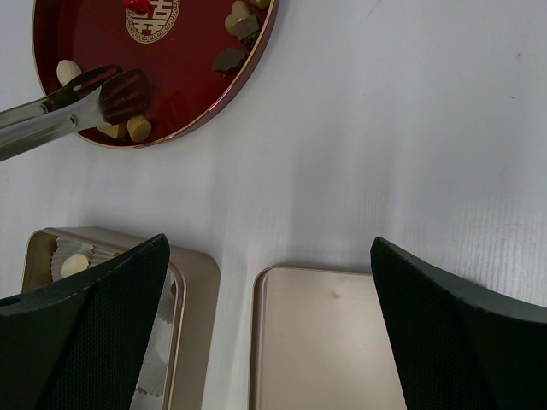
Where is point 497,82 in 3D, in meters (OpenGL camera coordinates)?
(0.157, 0.086, -0.234)

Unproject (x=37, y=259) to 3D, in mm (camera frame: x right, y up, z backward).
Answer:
(-237, -55, -331)

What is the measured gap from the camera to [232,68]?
298 millimetres

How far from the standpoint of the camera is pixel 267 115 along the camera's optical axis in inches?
11.70

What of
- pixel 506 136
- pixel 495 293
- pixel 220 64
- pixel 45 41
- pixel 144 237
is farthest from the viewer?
pixel 45 41

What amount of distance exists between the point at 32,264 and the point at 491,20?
44.8 centimetres

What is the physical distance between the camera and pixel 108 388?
0.098 metres

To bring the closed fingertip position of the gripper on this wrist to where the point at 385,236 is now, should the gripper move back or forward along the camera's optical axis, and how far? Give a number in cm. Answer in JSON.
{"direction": "forward", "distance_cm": 10.9}

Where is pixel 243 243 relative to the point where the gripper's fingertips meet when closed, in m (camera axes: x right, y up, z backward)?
(-0.026, -0.017, -0.152)

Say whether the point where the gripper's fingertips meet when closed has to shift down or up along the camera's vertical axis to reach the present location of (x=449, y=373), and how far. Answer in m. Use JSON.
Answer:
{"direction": "down", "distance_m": 0.024}

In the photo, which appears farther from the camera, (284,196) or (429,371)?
(284,196)

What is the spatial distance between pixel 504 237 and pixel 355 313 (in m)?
0.119

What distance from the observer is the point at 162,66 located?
0.337 meters

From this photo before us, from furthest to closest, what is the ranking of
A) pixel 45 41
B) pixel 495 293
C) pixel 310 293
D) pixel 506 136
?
pixel 45 41 → pixel 310 293 → pixel 506 136 → pixel 495 293

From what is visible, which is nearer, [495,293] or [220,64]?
[495,293]

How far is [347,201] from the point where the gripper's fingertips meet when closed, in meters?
0.136

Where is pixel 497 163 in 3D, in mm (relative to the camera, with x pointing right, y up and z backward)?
(156, 29, -233)

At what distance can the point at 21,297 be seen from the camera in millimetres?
81

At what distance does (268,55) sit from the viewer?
0.299 meters

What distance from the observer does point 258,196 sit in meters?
0.298

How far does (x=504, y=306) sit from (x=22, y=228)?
499mm

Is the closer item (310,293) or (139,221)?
(310,293)

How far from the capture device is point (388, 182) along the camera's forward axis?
0.259 metres

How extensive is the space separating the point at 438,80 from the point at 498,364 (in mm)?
235

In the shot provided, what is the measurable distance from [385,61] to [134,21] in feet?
0.875

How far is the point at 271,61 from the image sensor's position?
298 mm

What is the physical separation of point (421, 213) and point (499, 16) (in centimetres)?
14.9
